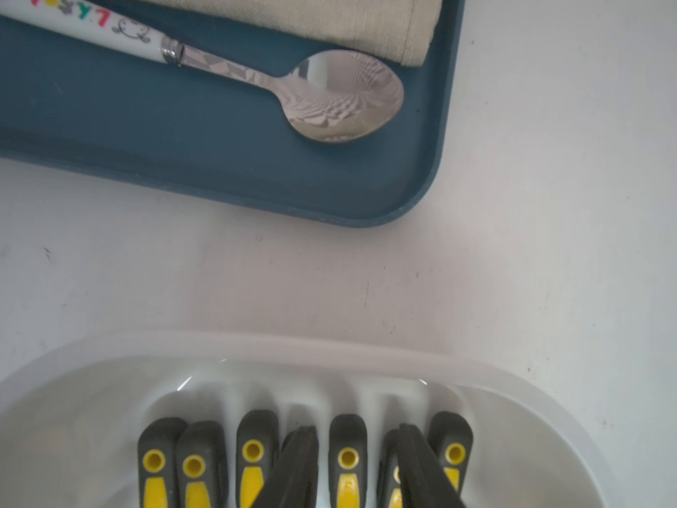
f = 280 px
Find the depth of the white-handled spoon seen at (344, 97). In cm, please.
12.9 cm
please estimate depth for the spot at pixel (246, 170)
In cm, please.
13.3 cm
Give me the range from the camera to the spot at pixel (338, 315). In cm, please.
13.4 cm
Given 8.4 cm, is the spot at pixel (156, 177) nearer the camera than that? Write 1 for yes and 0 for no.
0
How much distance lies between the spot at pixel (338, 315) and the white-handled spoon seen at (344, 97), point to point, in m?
0.093 m
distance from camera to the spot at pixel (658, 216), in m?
0.153 m
